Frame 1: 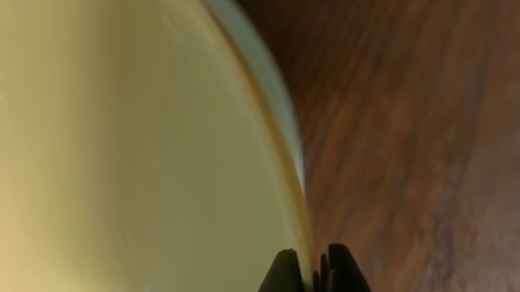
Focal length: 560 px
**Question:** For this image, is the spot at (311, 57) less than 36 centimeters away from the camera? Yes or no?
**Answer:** Yes

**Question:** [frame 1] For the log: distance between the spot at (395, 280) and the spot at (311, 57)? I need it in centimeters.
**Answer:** 8.3

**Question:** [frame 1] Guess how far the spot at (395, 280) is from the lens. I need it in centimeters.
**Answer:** 19.4

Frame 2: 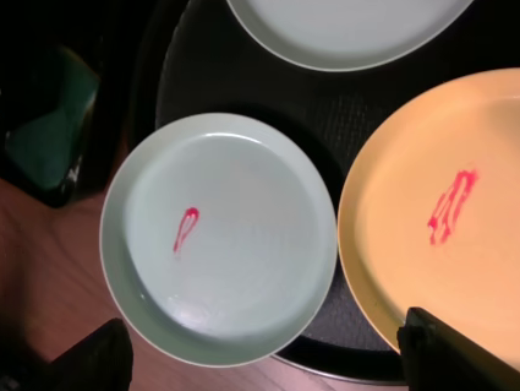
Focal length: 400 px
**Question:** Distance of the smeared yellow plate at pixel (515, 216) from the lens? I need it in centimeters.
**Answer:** 23.3

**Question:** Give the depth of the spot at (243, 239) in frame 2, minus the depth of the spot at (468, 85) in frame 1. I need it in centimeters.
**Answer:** 11.8

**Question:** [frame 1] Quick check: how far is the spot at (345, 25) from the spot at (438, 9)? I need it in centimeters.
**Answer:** 3.2

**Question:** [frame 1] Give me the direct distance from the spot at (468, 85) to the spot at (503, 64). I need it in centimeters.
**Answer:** 1.4

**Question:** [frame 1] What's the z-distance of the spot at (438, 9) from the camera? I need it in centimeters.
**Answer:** 18.1

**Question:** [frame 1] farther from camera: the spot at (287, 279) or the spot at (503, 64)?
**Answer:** spot at (503, 64)

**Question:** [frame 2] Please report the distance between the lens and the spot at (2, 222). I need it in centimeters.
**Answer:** 43.1

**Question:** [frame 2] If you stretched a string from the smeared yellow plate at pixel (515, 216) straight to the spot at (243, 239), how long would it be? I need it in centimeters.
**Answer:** 17.6

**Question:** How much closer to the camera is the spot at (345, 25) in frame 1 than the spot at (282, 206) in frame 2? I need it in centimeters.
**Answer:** 10.0

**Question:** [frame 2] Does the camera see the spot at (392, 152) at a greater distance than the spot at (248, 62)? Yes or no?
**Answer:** No

